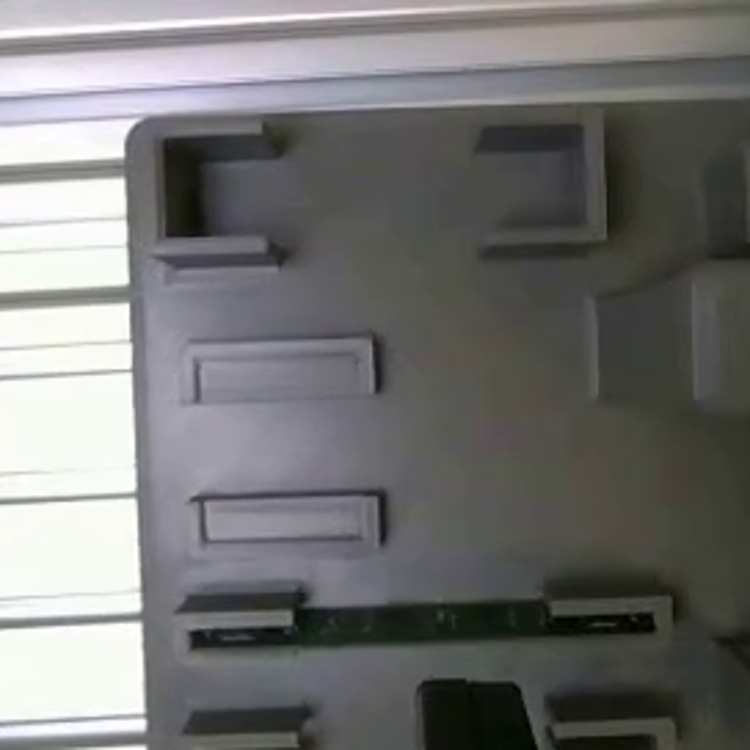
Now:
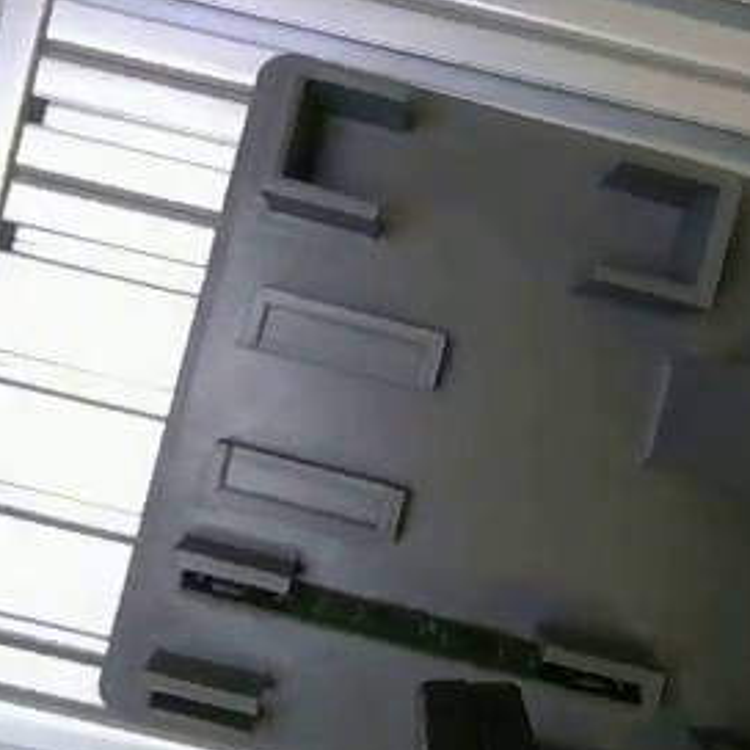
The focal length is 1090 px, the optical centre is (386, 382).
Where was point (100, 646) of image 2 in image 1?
[139, 724]
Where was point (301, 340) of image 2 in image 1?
[239, 383]
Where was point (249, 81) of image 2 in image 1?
[119, 154]
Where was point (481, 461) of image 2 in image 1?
[442, 446]
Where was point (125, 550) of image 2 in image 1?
[135, 627]
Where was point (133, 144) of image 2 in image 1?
[30, 246]
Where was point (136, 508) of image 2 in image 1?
[134, 585]
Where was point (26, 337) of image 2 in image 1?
out of view
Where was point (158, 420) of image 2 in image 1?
[129, 497]
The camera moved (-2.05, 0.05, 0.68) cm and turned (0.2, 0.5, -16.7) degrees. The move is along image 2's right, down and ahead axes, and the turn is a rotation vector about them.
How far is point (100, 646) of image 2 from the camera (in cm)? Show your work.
In image 1: (139, 724)
Lens distortion: small
Without the rotation = (139, 724) rotated by (-0.2, -0.5, 16.7) degrees = (40, 642)
Disparity in x = 40 - 100 = -60 px
Pixels from centre = 40 - 386 = -346 px
Depth = (focal length · move right - pixels from centre · move ahead) / disparity = (1090 · (-2.05) - (-346) · 0.68) / (-60) = (-2234.5 - (-235.28)) / (-60) = -1999.22 / (-60) = 33.3 cm
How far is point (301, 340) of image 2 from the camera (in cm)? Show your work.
In image 1: (239, 383)
Lens distortion: small
Without the rotation = (239, 383) rotated by (-0.2, -0.5, 16.7) degrees = (235, 343)
Disparity in x = 235 - 301 = -66 px
Pixels from centre = 235 - 386 = -151 px
Depth = (focal length · move right - pixels from centre · move ahead) / disparity = (1090 · (-2.05) - (-151) · 0.68) / (-66) = (-2234.5 - (-102.68)) / (-66) = -2131.82 / (-66) = 32.3 cm
